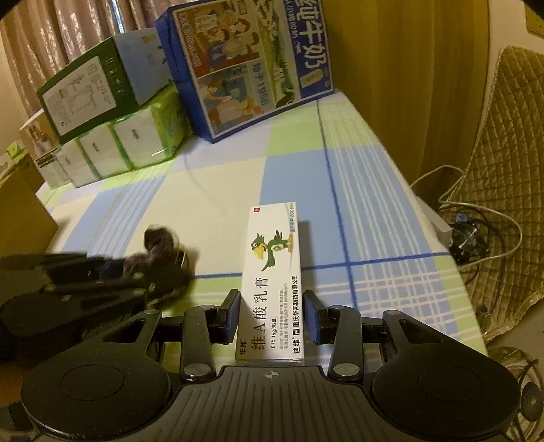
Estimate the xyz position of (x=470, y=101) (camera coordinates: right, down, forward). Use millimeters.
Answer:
(553, -372, 464)

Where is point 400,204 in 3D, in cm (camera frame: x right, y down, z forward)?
(12.5, -3.0, 22.0)

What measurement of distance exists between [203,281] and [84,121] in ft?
1.147

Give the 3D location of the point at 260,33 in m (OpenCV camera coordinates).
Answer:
(-0.013, -0.312, 0.302)

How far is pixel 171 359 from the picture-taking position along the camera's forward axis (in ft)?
0.495

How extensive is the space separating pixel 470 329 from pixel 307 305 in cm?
12.8

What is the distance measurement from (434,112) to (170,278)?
698 millimetres

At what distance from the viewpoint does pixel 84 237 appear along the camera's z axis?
0.282 metres

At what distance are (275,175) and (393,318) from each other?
229 millimetres

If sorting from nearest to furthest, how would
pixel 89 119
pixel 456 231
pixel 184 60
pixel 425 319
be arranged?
pixel 425 319 < pixel 184 60 < pixel 89 119 < pixel 456 231

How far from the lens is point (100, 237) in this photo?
0.275 metres

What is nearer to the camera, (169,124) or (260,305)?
(260,305)

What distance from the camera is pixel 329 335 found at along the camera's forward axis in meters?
0.097

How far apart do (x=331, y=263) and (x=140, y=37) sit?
1.413ft

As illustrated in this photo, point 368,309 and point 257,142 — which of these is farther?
point 257,142

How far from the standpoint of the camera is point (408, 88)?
0.470 m

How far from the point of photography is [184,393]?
0.048 metres

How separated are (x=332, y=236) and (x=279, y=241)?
0.232 ft

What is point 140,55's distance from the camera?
286mm

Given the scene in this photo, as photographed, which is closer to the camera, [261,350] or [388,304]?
[261,350]

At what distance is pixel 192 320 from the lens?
0.284ft

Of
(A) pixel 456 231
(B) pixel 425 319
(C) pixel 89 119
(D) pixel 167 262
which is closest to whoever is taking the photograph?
(B) pixel 425 319

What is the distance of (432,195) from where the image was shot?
0.670m
